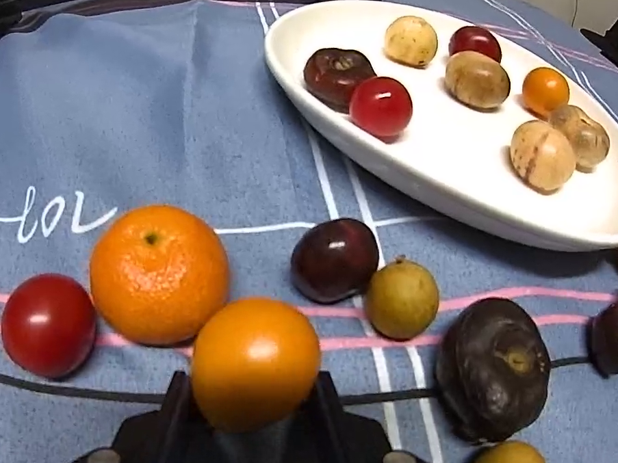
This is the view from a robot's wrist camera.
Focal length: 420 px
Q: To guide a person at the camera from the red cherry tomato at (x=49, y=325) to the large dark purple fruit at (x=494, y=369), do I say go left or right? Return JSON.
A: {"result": "right"}
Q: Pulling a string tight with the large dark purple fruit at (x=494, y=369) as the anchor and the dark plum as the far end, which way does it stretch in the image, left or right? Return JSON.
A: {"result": "left"}
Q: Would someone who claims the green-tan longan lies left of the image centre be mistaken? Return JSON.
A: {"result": "yes"}
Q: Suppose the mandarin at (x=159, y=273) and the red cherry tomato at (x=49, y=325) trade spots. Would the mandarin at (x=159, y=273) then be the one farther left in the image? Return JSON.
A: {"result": "yes"}
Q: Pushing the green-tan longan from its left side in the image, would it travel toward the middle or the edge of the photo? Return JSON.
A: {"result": "the edge"}
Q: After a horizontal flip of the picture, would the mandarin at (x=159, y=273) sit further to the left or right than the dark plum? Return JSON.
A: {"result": "right"}
